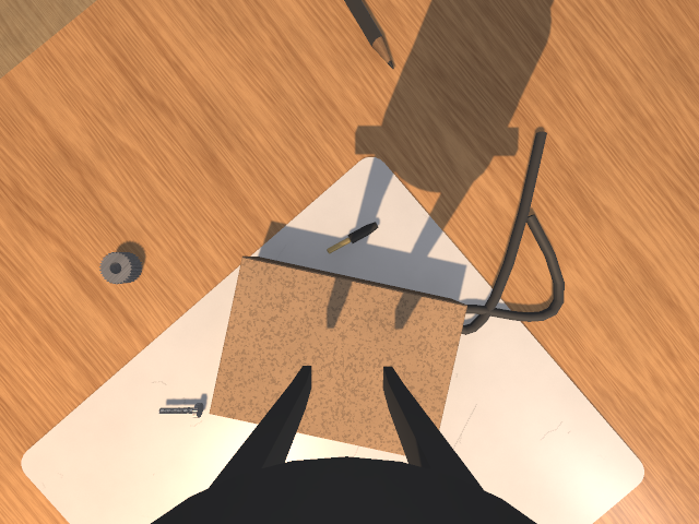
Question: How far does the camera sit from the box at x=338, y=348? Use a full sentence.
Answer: The box appears at a camera distance of 173 millimetres.

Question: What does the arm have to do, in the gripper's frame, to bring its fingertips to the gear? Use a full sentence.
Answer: The gripper-frame move from the fingertips to the gear is 163 millimetres to the left, 54 millimetres up and 55 millimetres forward.

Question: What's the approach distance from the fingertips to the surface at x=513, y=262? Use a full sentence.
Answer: Moving straight along its axis, the tool tip reaches the level of the surface at x=513, y=262 after 52 millimetres.

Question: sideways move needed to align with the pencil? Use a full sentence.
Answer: The side-to-side move that centers the gripper on the pencil is 15 millimetres to the right.

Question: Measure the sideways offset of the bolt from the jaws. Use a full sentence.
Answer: Compared with the fingertips, the bolt sits off to the side by 106 millimetres to the left.

